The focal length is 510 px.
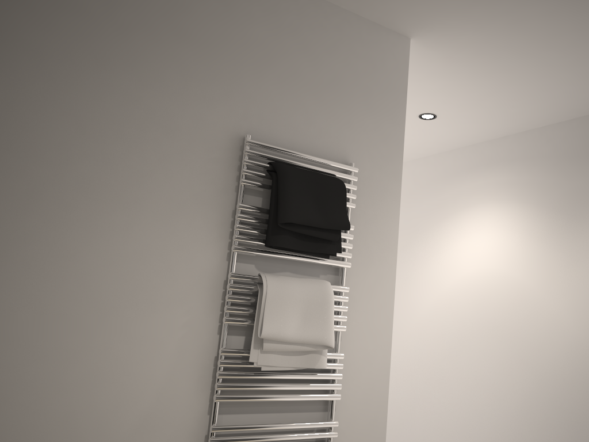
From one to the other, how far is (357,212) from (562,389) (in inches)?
65.6

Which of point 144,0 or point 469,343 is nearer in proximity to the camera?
point 144,0

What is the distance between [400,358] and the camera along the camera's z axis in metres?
3.74

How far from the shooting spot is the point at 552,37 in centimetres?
210

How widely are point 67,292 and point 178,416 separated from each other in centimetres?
50

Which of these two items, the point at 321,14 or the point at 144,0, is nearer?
the point at 144,0

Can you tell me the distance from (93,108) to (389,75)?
1197 mm

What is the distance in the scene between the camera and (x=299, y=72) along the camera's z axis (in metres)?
1.90

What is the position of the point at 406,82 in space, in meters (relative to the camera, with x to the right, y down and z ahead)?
(0.48, -0.52, 2.18)

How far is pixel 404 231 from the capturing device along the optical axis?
3948 mm

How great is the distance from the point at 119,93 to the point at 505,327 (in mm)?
2561

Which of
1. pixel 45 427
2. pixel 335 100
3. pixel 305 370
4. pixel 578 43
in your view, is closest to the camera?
pixel 45 427

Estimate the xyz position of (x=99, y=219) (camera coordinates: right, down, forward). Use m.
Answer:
(-0.57, 0.04, 1.48)

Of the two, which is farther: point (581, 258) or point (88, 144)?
point (581, 258)

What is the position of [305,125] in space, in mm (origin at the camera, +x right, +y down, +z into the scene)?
(42, -290, 1887)

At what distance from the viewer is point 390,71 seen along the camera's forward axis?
2.13 metres

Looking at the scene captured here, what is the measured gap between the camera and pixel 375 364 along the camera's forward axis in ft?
6.35

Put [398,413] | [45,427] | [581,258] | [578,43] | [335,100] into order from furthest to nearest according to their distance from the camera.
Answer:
[398,413]
[581,258]
[578,43]
[335,100]
[45,427]

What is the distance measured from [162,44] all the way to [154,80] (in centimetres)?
13

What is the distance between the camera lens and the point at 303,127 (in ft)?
6.17

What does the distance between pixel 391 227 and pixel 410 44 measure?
2.76 feet

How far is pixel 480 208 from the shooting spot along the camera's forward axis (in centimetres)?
335

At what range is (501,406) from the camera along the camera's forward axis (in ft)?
9.74
